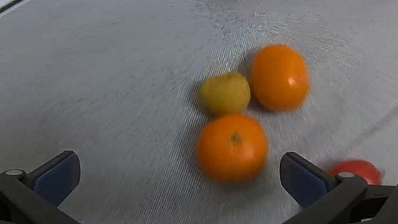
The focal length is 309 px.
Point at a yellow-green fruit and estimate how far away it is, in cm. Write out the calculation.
Location: (224, 92)
Opposite edges: (197, 99), (250, 89)
Apparent span = √((250 - 197)² + (99 - 89)²) = 54 px
True span ≈ 3.0 cm
Depth = focal length × true span / apparent span = 309 × 3.0 / 54 = 17.2 cm
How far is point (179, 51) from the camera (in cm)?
20.0
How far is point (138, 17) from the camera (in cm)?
21.0
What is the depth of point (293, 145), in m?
0.171
